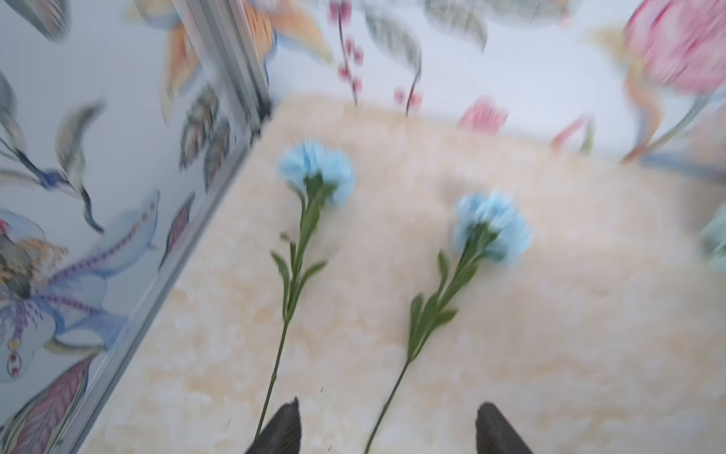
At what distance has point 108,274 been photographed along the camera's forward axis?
306 millimetres

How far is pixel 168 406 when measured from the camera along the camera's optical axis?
24.9cm

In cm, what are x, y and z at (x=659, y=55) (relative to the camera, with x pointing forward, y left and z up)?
(26.2, -25.0, 13.5)

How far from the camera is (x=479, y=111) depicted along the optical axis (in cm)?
35.8

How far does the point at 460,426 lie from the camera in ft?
0.752

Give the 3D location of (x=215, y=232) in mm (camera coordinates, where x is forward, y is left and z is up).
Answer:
(321, 136, -5)

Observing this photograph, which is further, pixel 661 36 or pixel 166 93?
pixel 166 93

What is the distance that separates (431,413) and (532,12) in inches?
12.22

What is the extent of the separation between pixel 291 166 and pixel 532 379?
0.252 meters

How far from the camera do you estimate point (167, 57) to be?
0.319 meters

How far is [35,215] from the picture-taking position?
0.245m

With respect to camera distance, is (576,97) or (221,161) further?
(221,161)

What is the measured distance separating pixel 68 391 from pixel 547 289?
41.0cm

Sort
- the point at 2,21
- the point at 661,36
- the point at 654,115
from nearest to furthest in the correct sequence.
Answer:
the point at 2,21, the point at 661,36, the point at 654,115

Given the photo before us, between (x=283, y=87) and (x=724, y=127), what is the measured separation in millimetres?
462

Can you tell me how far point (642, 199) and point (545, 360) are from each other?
0.656ft

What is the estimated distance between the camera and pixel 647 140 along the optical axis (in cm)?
32.2

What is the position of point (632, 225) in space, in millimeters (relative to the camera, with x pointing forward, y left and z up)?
(301, -262, 1)

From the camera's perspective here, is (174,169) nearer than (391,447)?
No

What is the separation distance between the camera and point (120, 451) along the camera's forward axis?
0.778 ft

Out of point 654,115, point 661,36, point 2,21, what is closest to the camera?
point 2,21

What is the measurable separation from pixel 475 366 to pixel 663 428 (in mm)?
137

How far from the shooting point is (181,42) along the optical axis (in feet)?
1.088
